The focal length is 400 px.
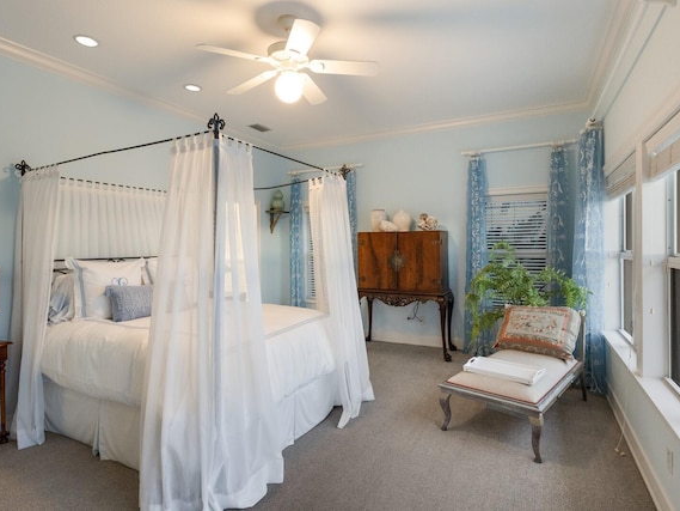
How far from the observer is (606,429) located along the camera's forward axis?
294 centimetres

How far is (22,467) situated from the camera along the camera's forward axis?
97.4 inches

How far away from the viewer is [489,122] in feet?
16.0

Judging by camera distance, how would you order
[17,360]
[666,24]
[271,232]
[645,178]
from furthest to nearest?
[271,232] > [17,360] > [645,178] > [666,24]

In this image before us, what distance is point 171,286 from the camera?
209 cm

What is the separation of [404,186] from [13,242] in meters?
4.21

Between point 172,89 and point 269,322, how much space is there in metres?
2.63

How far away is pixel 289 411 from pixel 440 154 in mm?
3769

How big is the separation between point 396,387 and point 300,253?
269 cm

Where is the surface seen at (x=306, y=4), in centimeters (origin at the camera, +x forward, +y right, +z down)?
(256, -22, -162)

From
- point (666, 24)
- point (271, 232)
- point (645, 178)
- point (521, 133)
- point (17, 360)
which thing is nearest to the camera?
point (666, 24)

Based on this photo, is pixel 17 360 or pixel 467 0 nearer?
pixel 467 0

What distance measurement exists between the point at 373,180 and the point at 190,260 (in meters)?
3.87

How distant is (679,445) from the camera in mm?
1825

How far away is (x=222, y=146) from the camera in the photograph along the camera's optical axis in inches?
83.6

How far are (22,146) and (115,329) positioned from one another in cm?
180

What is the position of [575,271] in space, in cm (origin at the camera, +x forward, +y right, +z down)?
(388, 229, 15)

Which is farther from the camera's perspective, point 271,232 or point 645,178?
point 271,232

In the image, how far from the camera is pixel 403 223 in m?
5.15

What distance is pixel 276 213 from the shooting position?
19.7 feet

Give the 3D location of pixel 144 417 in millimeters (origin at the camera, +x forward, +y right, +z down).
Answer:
(2039, -1010, 831)

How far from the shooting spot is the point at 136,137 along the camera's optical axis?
4.07 metres

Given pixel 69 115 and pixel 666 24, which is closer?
pixel 666 24
